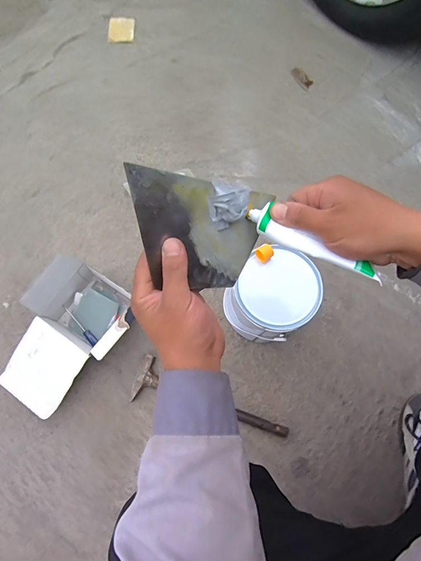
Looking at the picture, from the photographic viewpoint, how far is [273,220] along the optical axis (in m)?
0.319

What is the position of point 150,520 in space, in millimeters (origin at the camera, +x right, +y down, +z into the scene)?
(-47, 185, 243)

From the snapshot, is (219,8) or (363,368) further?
(219,8)

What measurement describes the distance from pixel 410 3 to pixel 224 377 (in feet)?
3.601

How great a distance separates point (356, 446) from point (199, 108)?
0.889 meters

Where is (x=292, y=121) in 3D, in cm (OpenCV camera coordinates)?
(22.3, -43.2, 85.8)

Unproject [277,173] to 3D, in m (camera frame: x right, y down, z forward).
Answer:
(0.174, -0.278, 0.819)

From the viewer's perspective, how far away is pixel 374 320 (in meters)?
0.705

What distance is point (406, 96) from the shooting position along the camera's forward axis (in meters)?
0.901

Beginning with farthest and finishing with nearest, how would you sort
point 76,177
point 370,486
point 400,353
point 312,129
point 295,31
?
point 295,31 > point 312,129 > point 76,177 > point 400,353 > point 370,486

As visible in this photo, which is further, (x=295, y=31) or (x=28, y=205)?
(x=295, y=31)

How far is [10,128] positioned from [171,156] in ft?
1.376

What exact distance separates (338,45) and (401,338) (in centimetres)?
87.7

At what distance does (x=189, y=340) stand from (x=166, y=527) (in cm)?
13.9

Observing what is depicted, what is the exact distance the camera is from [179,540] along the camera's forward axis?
22.9 cm

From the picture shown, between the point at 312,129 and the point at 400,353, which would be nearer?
the point at 400,353

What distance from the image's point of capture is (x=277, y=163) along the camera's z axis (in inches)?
32.55

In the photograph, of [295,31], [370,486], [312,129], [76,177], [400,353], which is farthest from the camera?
[295,31]

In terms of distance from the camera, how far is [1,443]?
60.6 centimetres

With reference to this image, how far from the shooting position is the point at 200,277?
1.092 feet

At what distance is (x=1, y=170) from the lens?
0.779 meters

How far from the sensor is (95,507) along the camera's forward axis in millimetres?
583

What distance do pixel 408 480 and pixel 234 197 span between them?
1.984 ft
